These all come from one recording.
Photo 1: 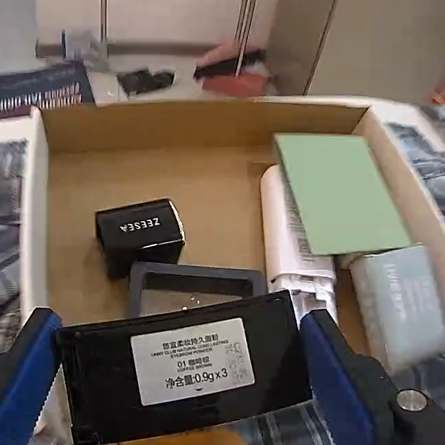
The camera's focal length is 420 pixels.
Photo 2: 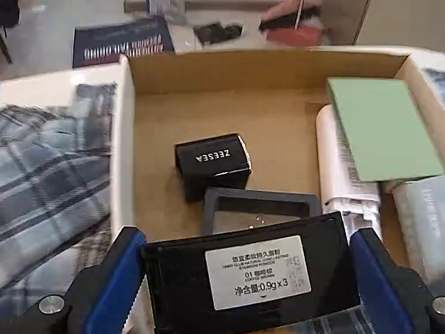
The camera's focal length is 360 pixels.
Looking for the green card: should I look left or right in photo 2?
right
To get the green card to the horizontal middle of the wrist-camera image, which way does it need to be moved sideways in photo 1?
left
